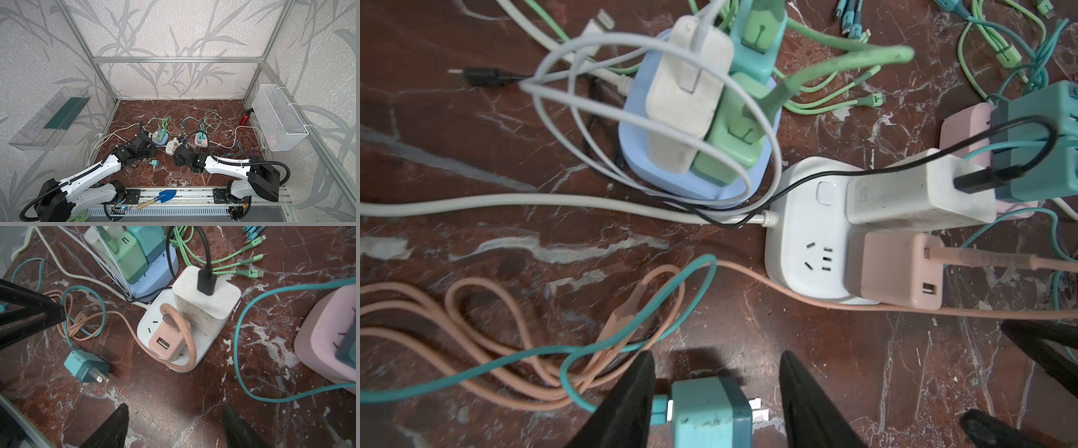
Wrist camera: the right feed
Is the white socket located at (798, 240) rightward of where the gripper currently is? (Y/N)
Y

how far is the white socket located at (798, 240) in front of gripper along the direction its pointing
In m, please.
0.09 m

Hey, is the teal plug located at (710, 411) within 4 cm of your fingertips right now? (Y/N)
N

